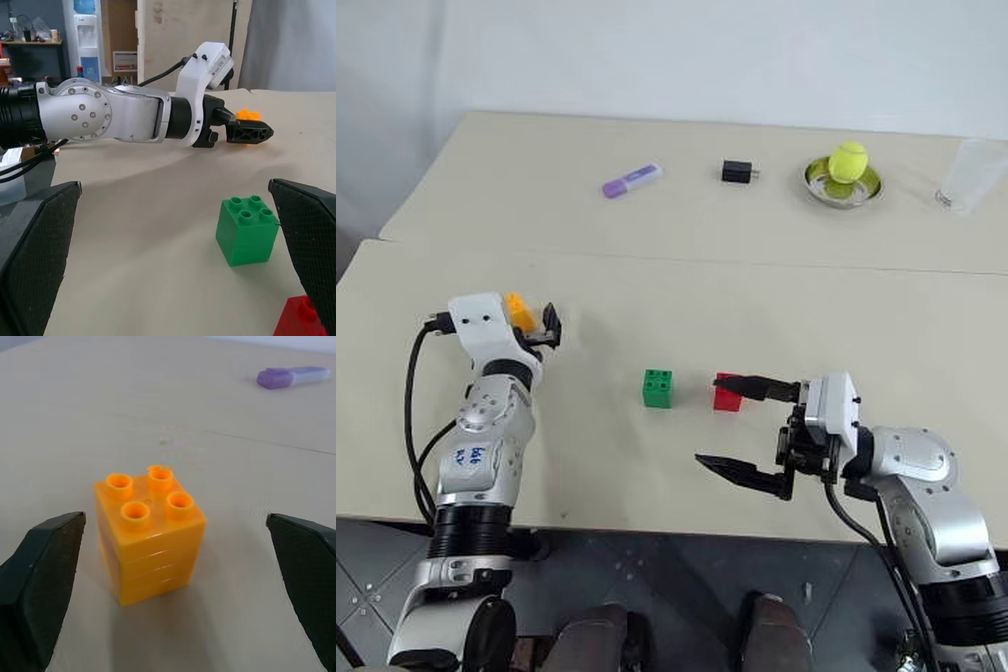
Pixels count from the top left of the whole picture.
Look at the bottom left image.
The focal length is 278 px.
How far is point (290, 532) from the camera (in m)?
0.087
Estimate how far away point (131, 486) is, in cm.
10.4
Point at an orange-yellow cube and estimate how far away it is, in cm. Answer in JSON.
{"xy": [149, 537], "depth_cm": 9.1}
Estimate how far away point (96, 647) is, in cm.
9.7
